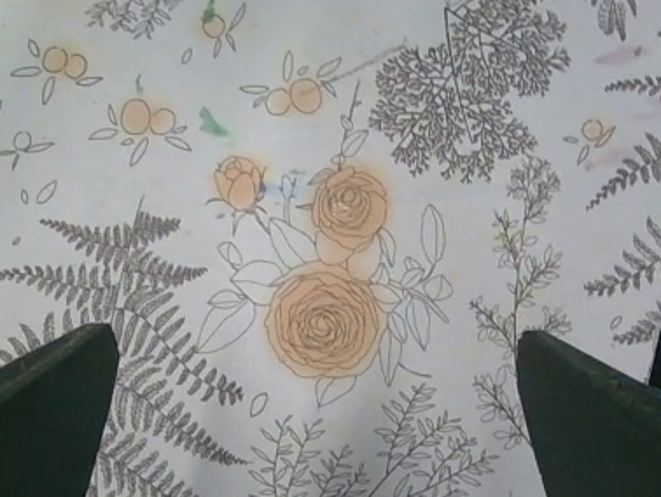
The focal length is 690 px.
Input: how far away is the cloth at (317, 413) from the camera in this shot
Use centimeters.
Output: approximately 23 centimeters
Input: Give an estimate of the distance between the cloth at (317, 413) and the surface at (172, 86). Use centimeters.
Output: approximately 13 centimeters
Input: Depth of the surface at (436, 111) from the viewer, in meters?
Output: approximately 0.24 meters
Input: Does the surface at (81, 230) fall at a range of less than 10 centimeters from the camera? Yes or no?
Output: no
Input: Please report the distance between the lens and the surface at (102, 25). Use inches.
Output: approximately 10 inches
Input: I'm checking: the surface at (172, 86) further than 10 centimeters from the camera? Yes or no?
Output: yes
